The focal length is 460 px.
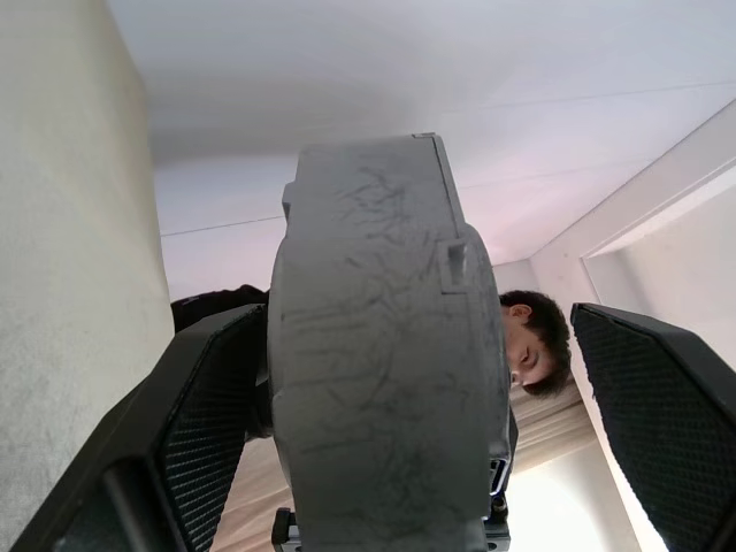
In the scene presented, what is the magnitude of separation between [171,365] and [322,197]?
0.158 feet

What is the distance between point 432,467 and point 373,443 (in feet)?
0.03

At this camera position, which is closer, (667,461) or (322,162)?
(667,461)

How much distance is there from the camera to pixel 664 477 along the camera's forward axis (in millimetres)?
73

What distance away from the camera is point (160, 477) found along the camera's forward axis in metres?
0.06

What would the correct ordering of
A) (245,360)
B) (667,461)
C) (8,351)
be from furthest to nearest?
(8,351) > (245,360) > (667,461)

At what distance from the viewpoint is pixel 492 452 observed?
0.07 metres

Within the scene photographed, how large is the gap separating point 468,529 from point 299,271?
0.05 m

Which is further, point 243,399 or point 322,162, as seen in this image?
point 322,162

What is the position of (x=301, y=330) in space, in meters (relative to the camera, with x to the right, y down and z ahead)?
(-0.012, 0.009, 0.079)

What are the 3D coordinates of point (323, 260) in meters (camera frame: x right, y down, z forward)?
(-0.009, -0.003, 0.087)

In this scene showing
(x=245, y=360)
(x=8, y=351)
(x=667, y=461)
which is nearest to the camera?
(x=667, y=461)

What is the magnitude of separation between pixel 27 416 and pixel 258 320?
20.4 cm

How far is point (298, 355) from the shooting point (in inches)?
3.05

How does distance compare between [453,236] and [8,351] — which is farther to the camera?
[8,351]

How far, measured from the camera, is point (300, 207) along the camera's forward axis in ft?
0.32

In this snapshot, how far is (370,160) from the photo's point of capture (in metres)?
0.11

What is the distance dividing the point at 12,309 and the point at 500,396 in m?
0.26

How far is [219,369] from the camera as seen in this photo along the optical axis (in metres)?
0.08

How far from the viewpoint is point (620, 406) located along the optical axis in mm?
86

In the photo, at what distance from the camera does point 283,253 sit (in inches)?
3.47

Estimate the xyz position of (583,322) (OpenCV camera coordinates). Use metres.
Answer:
(0.048, 0.010, 0.103)

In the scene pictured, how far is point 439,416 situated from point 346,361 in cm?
1.8
